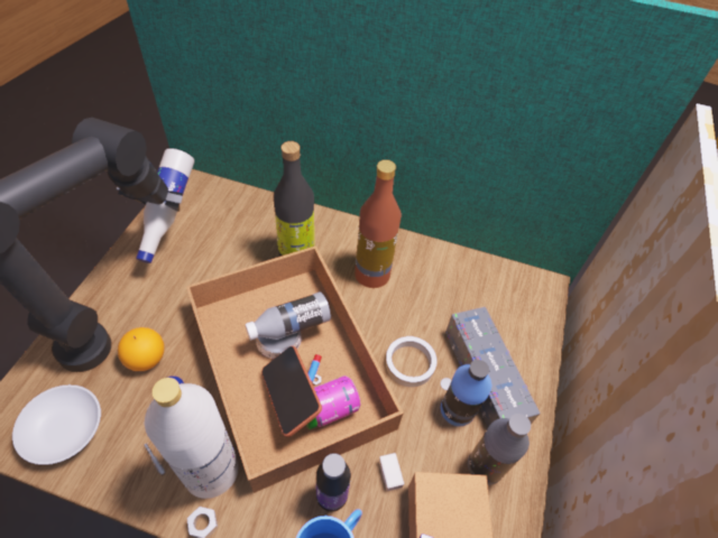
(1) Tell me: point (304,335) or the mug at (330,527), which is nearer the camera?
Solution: The mug at (330,527) is closest.
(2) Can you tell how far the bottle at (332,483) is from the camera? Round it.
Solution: Its depth is about 29 inches.
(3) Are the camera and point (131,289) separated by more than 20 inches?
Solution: yes
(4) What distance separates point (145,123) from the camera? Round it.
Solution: Maybe 99 inches.
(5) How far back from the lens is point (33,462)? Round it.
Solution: About 32 inches.
